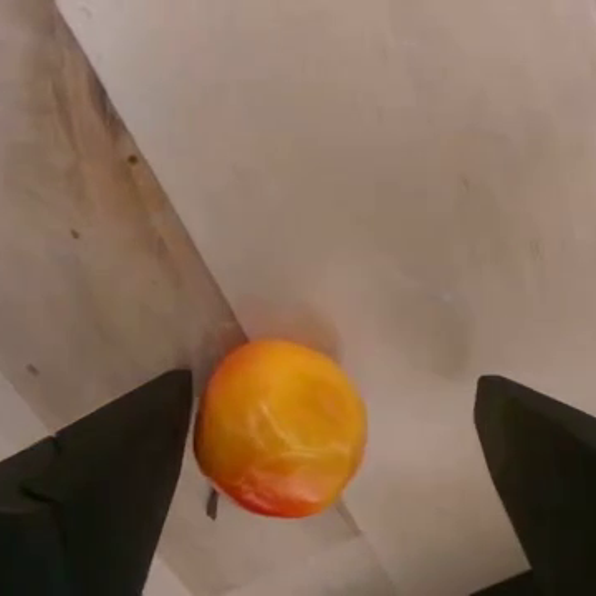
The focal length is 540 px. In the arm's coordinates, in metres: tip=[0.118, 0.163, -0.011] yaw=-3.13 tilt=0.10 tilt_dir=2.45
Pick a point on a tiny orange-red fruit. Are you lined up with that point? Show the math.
Tiny orange-red fruit: pixel (282, 411)
Where the gripper would land: (342, 393)
Offset right in the image ≈ -0.013 m
Offset up in the image ≈ 0.008 m, after correcting for the viewing angle (in raw pixels, the point is below the landing spot)
Image right, in the arm's axes = (cos(yaw), sin(yaw)) = (cos(-3.13), sin(-3.13)) = (-1.000, -0.012)
Image up, in the arm's axes = (-sin(yaw), cos(yaw)) = (0.012, -1.000)
Move = offset right × image right + offset up × image up = -0.013 × (-1.000, -0.012) + 0.008 × (0.012, -1.000) = (0.013, -0.008) m
New position = tip + move = (0.118, 0.163) + (0.013, -0.008) = (0.131, 0.155) m
Distance to move = √(0.013² + (-0.008)²) = 0.015 m
Lined up (within 0.02 m)? 0.015 < 0.02, so yes
